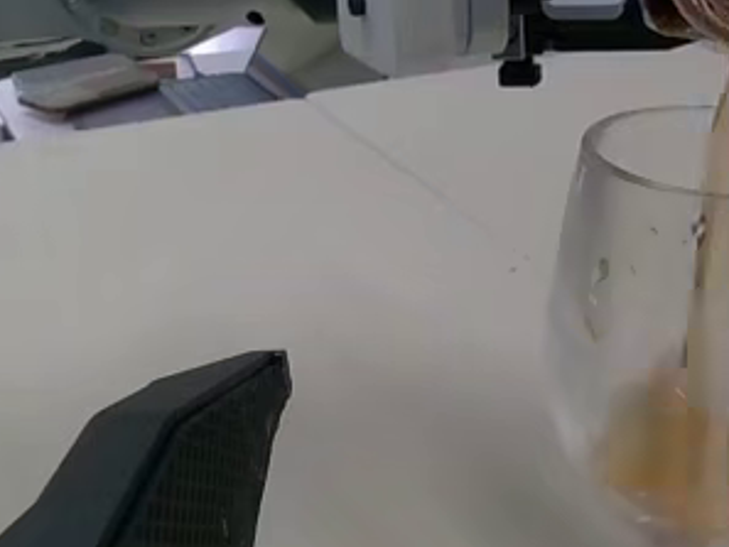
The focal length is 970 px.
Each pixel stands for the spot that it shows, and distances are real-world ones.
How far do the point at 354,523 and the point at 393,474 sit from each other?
0.098 ft

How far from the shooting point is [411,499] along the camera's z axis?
354 mm

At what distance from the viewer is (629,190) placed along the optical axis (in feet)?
0.587

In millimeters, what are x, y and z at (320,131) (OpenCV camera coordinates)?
(-29, -101, 707)

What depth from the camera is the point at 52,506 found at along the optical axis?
0.232 ft

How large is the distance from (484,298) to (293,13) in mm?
240

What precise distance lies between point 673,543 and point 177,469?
17.2 centimetres

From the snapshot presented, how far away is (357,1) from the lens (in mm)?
223

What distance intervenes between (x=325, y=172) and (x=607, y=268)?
464 mm

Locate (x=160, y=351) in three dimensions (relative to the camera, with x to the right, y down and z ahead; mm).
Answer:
(-89, 36, 452)

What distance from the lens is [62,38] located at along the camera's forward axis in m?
0.285

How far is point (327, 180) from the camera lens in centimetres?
62.7

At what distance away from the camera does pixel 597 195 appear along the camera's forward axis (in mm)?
185

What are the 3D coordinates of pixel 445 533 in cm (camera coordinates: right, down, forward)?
(2.9, 9.2, 33.7)

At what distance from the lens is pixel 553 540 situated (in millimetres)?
330

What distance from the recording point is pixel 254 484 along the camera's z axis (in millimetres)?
94
